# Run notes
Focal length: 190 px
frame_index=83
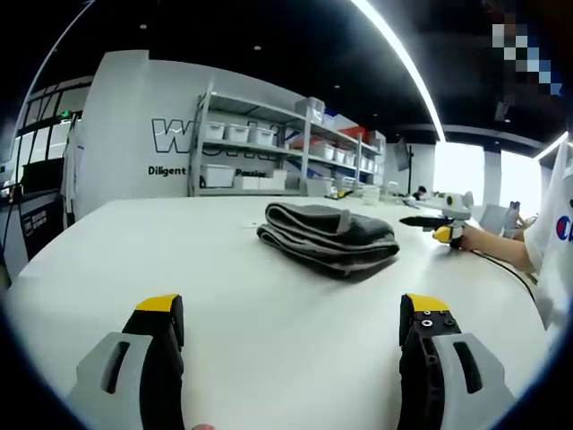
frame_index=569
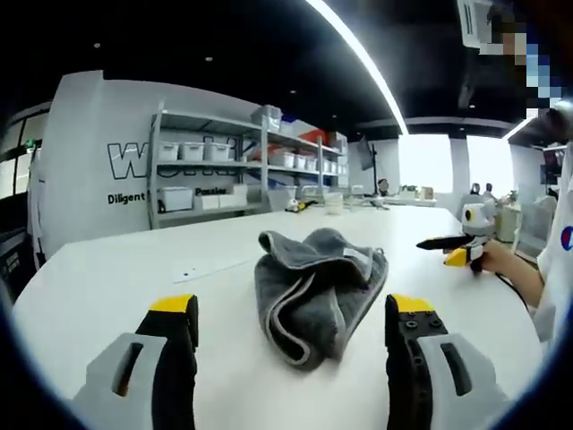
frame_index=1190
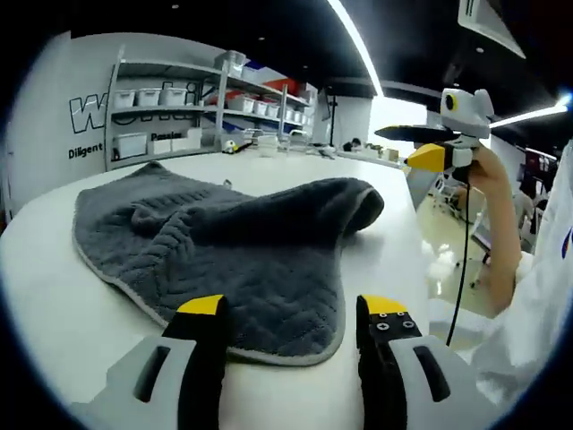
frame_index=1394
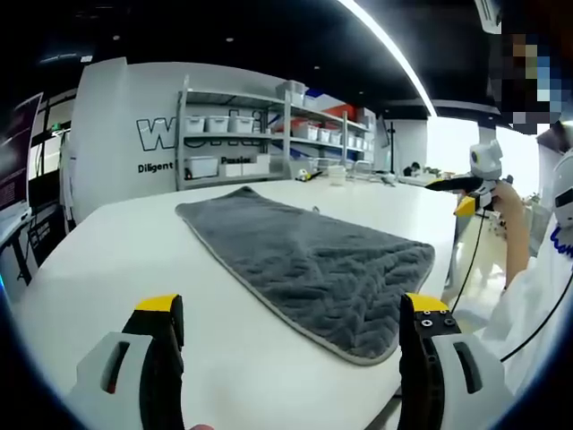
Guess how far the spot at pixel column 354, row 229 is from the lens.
About 413 mm from the camera.
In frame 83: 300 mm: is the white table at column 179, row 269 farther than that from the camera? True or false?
false
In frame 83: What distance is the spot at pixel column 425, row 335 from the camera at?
The depth is 56 mm.
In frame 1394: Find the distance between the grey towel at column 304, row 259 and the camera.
I'd say 281 mm.
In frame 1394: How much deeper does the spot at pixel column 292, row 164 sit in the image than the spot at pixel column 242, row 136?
414 mm.
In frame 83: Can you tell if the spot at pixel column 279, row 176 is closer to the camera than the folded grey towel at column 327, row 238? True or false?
false
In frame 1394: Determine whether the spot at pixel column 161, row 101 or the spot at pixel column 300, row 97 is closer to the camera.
Should be the spot at pixel column 161, row 101.
